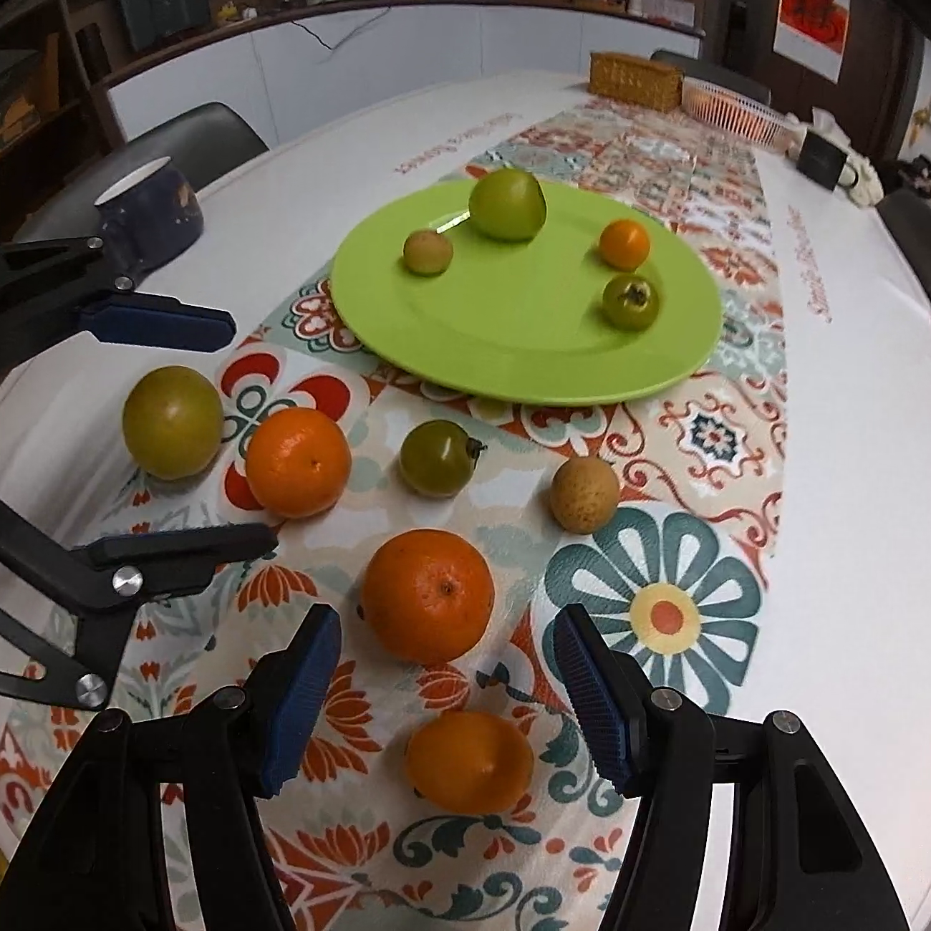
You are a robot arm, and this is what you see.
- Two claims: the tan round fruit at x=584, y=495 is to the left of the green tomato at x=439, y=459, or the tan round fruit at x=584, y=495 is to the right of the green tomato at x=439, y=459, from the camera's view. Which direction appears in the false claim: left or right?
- left
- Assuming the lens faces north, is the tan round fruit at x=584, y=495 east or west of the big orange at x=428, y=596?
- east
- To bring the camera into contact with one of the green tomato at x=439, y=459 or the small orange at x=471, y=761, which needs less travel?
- the small orange
